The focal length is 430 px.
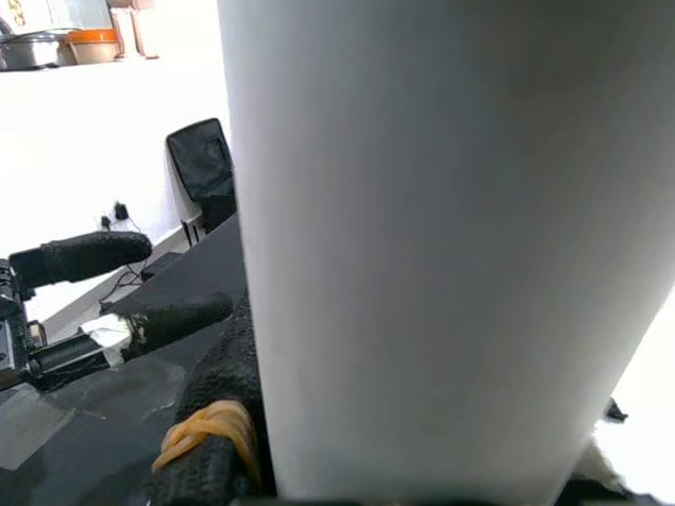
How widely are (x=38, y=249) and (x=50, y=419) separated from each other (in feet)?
0.36

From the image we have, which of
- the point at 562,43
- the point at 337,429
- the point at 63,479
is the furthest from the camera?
the point at 63,479

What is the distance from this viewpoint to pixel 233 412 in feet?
0.23

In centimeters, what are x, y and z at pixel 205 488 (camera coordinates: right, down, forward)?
(-1.9, 3.4, 6.2)

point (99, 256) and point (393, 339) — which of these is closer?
point (393, 339)

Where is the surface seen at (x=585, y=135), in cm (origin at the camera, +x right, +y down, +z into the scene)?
(2.5, -1.2, 4.3)

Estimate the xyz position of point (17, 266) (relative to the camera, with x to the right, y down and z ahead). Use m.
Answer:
(-0.183, 0.008, 0.246)

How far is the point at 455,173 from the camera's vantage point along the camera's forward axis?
0.146ft

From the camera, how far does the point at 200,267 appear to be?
17.34 inches

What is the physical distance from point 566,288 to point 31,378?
22.3cm

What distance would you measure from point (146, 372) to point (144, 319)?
11.5cm

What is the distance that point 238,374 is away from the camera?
7.2 centimetres

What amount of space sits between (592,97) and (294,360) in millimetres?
48

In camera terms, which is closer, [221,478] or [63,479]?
[221,478]

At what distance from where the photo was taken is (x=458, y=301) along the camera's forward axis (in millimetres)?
49

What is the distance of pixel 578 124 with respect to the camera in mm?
43

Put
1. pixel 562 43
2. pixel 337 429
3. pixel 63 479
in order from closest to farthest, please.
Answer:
pixel 562 43
pixel 337 429
pixel 63 479

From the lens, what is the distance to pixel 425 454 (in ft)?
0.20

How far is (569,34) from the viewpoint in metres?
0.04

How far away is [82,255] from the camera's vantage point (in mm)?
265

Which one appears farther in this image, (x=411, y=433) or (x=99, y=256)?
(x=99, y=256)

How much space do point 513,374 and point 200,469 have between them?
46 millimetres

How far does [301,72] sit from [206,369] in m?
0.05
